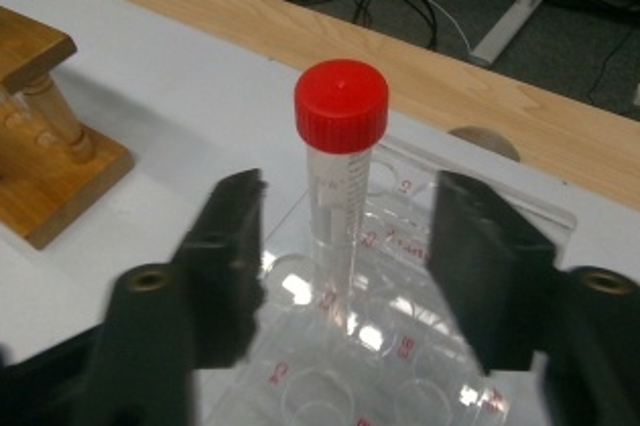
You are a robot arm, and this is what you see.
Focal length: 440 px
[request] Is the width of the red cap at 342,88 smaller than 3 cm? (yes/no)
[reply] Yes
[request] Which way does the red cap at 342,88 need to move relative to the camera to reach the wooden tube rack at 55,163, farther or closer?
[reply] Farther
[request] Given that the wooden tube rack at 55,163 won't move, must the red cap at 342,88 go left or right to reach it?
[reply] Left
